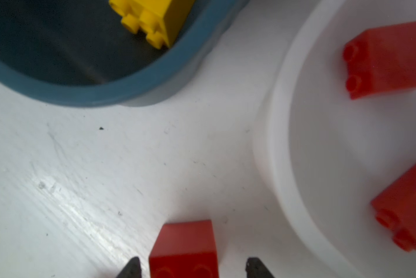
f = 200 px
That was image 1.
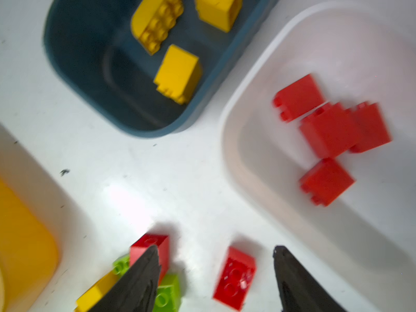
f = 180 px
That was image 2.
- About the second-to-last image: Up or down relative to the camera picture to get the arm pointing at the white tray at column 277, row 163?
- up
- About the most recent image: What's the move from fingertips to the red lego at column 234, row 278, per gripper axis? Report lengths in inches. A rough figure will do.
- right 1 inch, down 4 inches, forward 2 inches
